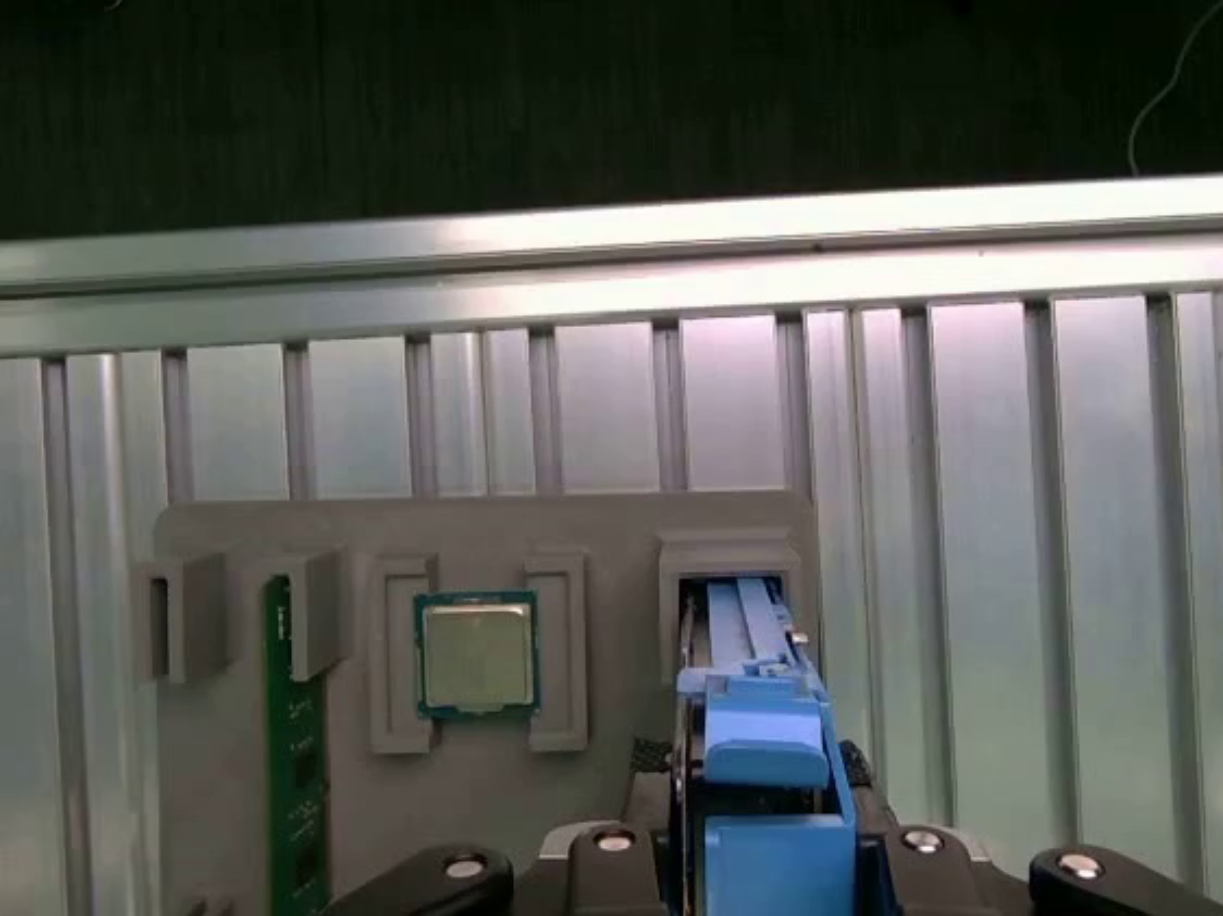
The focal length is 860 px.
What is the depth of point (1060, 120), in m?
1.071
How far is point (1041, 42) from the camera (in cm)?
107.2
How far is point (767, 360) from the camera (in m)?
0.275
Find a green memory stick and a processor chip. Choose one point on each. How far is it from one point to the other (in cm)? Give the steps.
Green memory stick: at (279, 747), depth ≈ 24.4 cm
Processor chip: at (475, 653), depth ≈ 25.4 cm
Offset in the image plane ≈ 5.9 cm
Depth offset = 25.4 - 24.4 = 1.0 cm
Distance = √(offset in the image plane² + depth offset²) = √(5.9² + 1.0²) = 6.0 cm
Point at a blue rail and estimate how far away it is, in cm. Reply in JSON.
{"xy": [762, 747], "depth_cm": 12.0}
